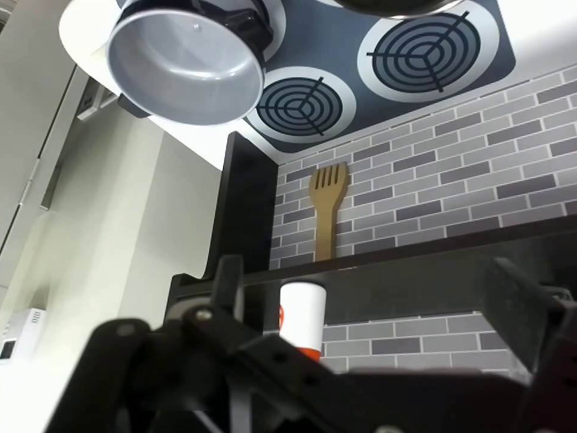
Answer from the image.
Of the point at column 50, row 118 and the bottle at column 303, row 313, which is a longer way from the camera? point at column 50, row 118
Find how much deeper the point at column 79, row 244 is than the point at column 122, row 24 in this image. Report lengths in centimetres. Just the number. 46.9
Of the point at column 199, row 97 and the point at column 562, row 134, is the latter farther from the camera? nope
